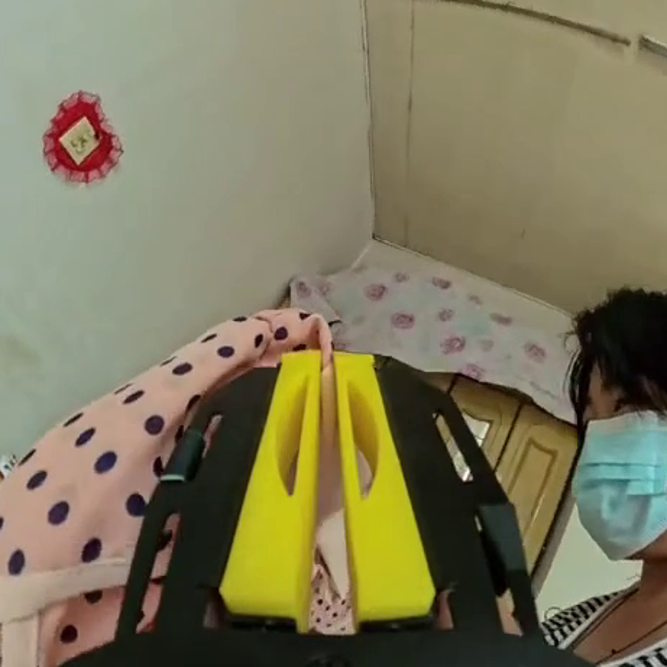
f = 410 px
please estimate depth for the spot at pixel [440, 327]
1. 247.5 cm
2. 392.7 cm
1.

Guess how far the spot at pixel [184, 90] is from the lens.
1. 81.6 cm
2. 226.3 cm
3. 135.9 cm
3.

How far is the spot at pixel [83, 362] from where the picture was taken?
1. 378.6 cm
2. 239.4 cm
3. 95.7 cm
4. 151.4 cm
4.

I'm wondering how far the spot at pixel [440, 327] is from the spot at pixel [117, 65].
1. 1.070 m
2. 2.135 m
2.

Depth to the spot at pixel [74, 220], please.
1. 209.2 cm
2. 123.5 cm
2.

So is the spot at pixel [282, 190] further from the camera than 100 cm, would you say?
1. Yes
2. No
1.

